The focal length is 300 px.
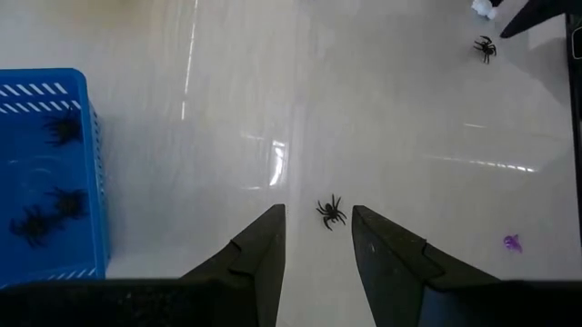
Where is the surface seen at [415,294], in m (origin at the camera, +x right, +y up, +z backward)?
(0.026, -0.028, -0.063)

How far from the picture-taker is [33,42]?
23.9cm

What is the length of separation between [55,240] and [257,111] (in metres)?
0.196

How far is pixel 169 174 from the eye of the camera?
0.257 metres

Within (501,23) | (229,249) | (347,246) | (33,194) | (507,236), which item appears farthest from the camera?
(501,23)

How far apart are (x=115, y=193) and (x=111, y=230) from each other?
0.030 metres

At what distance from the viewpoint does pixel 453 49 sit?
0.352 m

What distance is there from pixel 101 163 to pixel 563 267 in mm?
528

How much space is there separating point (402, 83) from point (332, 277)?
0.223 metres

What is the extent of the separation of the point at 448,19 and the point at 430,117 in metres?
0.129

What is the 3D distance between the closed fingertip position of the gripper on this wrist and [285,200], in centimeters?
17.4

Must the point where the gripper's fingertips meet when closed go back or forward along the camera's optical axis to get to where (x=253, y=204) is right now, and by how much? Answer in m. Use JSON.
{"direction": "forward", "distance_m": 0.164}

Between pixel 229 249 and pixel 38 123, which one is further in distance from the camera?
pixel 38 123

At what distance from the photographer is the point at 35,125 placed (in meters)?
0.230

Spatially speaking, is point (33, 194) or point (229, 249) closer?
point (229, 249)

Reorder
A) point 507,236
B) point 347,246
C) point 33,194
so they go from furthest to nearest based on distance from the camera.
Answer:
1. point 507,236
2. point 347,246
3. point 33,194

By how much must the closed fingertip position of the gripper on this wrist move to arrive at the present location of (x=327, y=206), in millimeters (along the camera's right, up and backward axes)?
(24, -21, -182)

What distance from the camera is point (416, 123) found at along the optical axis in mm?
328

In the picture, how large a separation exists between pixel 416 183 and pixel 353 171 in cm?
7.7

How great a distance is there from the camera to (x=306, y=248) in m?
0.283

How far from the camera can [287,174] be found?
28.5 centimetres

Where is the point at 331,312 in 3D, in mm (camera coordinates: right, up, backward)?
(37, -141, -283)

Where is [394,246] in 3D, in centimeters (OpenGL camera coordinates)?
(2.5, -2.0, -7.3)

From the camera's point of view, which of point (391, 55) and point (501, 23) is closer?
point (391, 55)

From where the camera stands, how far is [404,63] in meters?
0.332

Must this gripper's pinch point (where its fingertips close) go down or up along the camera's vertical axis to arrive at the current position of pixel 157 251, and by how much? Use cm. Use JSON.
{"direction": "down", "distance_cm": 5.3}

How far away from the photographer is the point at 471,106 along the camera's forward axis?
0.351 meters
